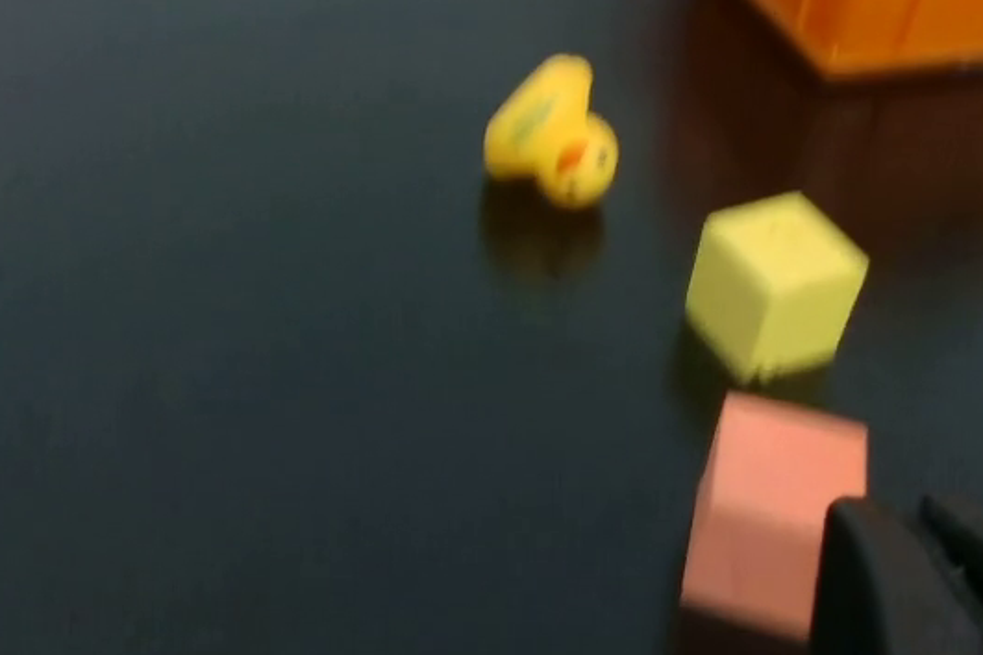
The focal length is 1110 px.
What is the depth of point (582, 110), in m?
0.407
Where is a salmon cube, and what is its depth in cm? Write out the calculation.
Pixel: (772, 520)
Endpoints: (741, 626), (806, 410)
Span in the image = sqrt((806 - 741)^2 + (626 - 410)^2) = 226 px
Physical span: about 5.8 cm
Depth = focal length * physical span / span in the image = 1110 * 5.8 / 226 = 28.5 cm
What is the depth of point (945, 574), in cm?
9.2
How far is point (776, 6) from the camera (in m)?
0.528
